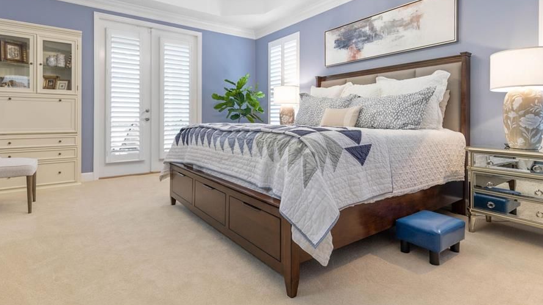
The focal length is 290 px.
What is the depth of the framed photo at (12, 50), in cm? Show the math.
Edge pixels: (0, 51), (27, 51)
Real span ~ 33.0 cm
Span in the image = 27 - 0 = 27 px
Depth = focal length * real span / span in the image = 290 * 33.0 / 27 = 354.4 cm
